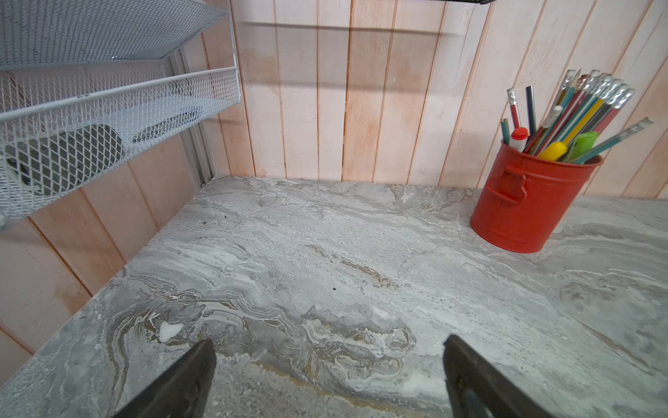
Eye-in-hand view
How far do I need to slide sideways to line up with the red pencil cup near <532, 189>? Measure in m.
Right by 0.231 m

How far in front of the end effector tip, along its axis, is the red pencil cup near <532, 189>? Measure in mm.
Roughly 185 mm

